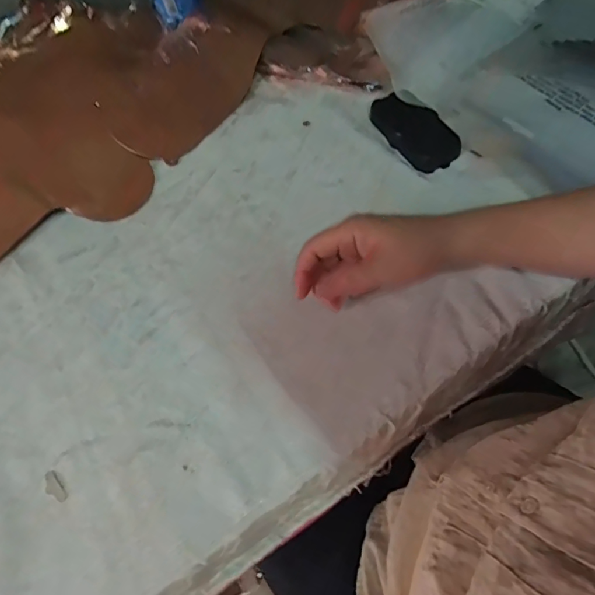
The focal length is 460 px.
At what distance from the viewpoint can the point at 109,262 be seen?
45.0 centimetres

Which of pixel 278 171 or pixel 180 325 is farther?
pixel 278 171

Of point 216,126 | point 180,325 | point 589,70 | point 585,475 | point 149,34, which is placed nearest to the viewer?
point 585,475

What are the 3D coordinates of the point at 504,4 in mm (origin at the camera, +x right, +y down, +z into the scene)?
(235, -332, 526)

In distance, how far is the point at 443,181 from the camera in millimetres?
446

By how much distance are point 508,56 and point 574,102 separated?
84mm

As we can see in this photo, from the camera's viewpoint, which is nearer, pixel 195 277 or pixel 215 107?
pixel 195 277

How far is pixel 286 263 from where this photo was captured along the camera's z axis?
1.390 feet

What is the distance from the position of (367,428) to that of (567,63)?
0.40 m

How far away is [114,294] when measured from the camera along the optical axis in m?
0.43

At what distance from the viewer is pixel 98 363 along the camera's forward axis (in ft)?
1.29

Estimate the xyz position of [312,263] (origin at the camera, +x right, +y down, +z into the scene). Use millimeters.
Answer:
(12, -26, 354)

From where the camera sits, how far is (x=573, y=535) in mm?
235

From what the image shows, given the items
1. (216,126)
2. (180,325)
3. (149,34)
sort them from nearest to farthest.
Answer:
(180,325) → (216,126) → (149,34)

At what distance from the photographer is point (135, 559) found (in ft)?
1.01

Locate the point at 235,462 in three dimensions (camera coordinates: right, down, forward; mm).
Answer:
(-44, 119, 331)

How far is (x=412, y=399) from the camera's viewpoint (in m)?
0.34

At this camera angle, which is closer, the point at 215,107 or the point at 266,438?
the point at 266,438

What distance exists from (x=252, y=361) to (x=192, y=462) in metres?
0.09

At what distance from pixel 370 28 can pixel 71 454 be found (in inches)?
20.73

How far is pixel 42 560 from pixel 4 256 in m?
0.29

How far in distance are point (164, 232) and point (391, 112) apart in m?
0.26

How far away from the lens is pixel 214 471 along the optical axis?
32.9 cm
